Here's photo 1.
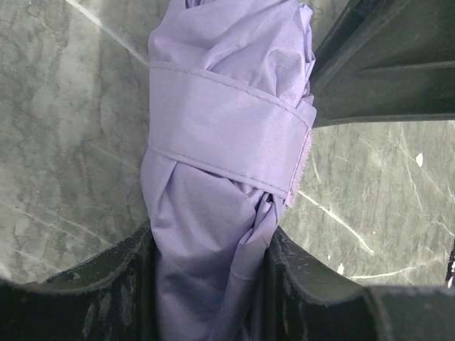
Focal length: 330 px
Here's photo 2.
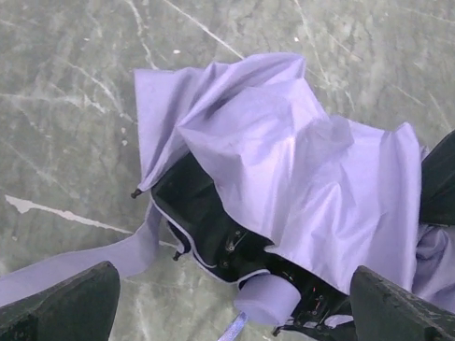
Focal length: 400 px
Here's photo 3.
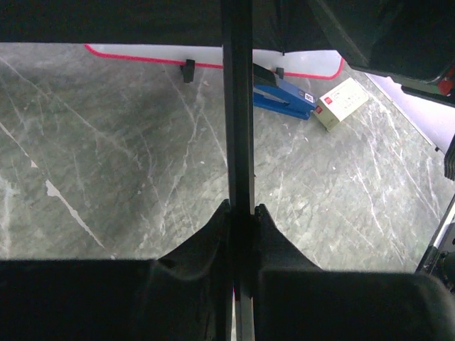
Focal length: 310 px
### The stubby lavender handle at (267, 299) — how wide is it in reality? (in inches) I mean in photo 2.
1.3 in

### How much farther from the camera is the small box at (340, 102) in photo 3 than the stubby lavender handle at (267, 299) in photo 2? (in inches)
11.5 in

